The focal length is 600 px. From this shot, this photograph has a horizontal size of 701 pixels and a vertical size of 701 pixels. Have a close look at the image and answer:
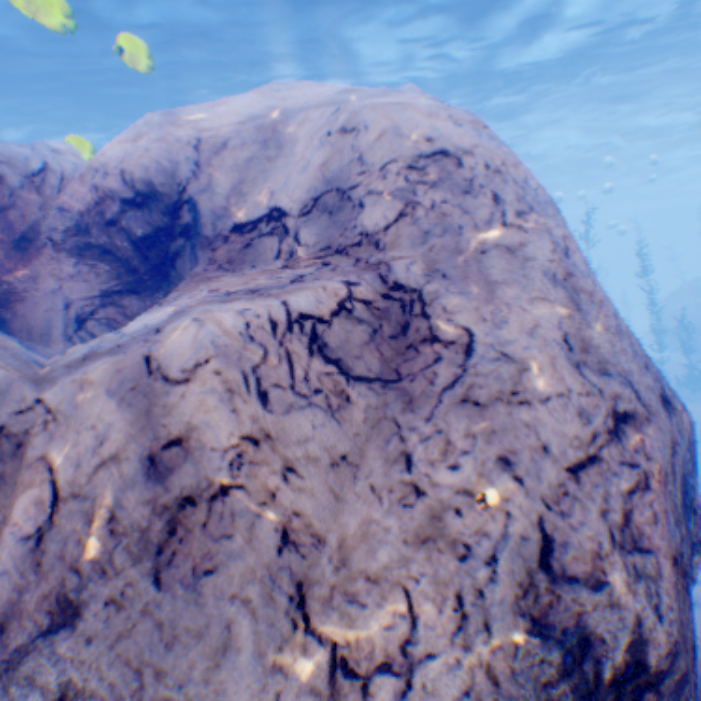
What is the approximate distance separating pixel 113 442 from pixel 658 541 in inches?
110

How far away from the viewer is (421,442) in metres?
3.32

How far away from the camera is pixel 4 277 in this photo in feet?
17.0

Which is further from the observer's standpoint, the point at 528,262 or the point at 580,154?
the point at 580,154

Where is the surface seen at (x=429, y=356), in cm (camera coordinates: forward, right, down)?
(364, 46, 2)

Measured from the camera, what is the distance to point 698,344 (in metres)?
27.3

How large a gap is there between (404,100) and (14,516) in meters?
4.41

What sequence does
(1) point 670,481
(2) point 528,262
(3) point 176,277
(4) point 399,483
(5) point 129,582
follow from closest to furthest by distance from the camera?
(5) point 129,582, (4) point 399,483, (1) point 670,481, (2) point 528,262, (3) point 176,277

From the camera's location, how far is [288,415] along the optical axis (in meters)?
3.28

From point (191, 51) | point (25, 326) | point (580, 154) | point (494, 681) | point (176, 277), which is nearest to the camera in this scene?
point (494, 681)

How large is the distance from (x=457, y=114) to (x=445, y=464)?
3.01 metres

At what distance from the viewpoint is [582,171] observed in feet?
147

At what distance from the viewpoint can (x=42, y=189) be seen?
543cm

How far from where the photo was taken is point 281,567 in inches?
114

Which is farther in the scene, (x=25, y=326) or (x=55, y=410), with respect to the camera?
(x=25, y=326)

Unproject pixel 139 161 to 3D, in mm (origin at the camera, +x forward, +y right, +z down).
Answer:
(5376, -1992, -1785)

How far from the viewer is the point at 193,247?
5.24 metres

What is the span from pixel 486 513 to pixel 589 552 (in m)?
0.50

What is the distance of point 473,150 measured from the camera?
4.55 m

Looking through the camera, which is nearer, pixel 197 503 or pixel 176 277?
pixel 197 503

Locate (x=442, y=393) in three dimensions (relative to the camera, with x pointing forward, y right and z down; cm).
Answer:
(346, 51, 23)

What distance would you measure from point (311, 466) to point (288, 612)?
701mm

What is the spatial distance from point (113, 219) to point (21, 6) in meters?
1.96
